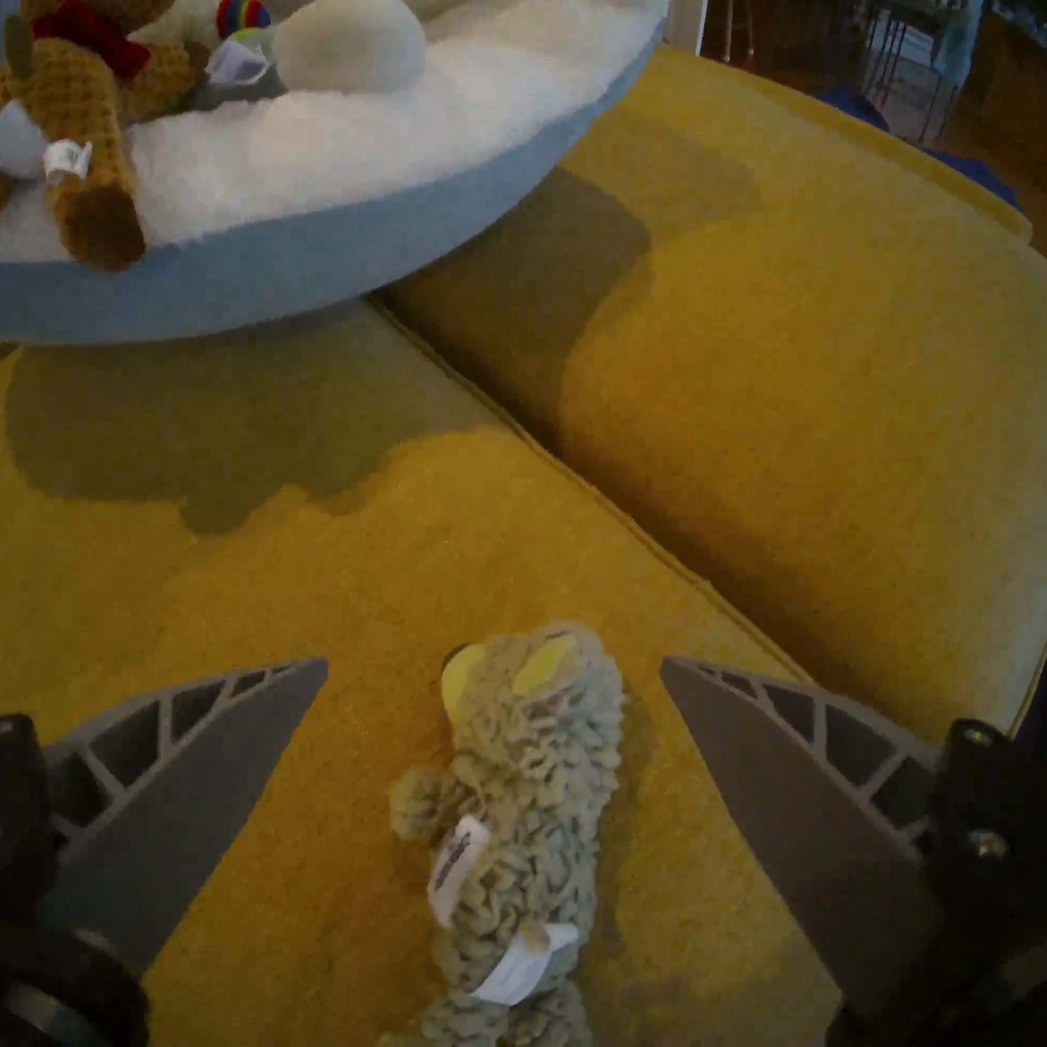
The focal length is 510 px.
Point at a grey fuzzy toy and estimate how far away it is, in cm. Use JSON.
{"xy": [520, 827], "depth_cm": 12.7}
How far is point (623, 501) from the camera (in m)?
0.293
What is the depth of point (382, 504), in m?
0.239
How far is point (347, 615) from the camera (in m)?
0.210
